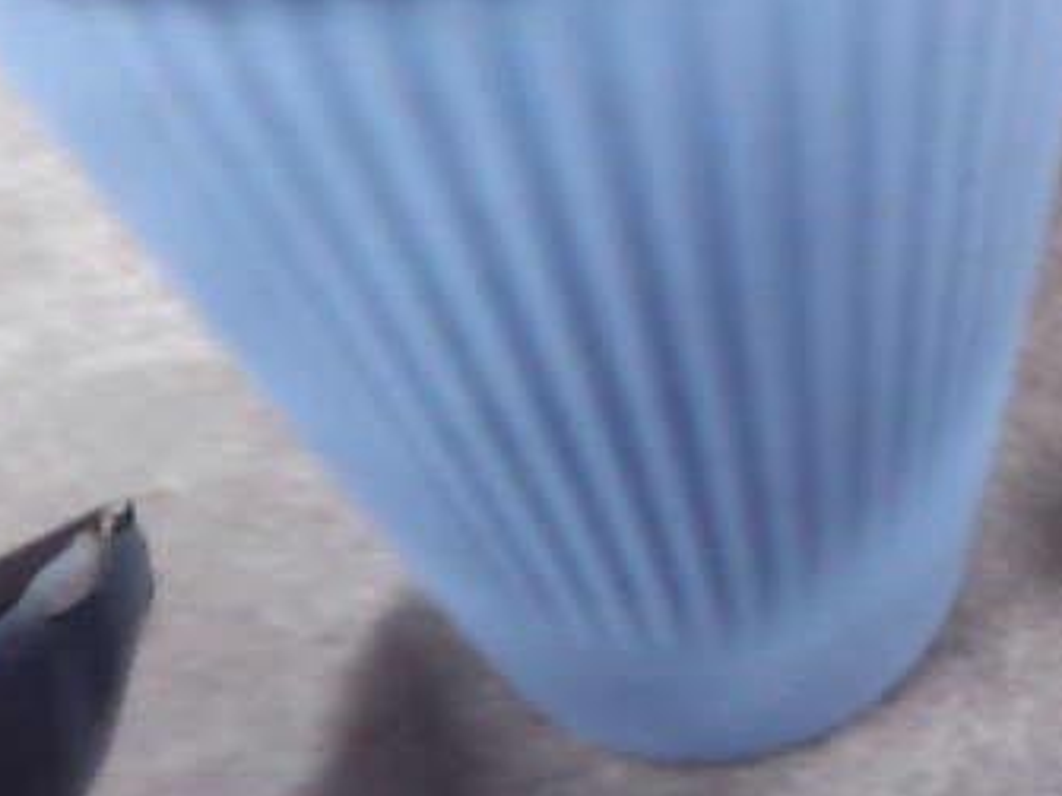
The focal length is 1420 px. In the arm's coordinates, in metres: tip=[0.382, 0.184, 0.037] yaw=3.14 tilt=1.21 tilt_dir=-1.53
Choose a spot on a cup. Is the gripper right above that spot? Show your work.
Cup: pixel (537, 115)
Spot straight below the gripper: (676, 676)
Gap right in the image ≈ 0.002 m
Gap up in the image ≈ -0.027 m (measured parallel to the ground, though from here the point appears above the landing spot)
Image right, in the arm's axes = (cos(yaw), sin(yaw)) = (cos(3.14), sin(3.14)) = (-1.000, 0.002)
Image up, in the arm's axes = (-sin(yaw), cos(yaw)) = (-0.002, -1.000)
Move = gap right × image right + gap up × image up = 0.002 × (-1.000, 0.002) + (-0.027) × (-0.002, -1.000) = (-0.002, 0.027) m
Target = tip + move = (0.382, 0.184) + (-0.002, 0.027) = (0.380, 0.211) m
Distance to move = √((-0.002)² + 0.027²) = 0.027 m
Lined up (within 0.02 m)? 0.027 ≥ 0.02, so no
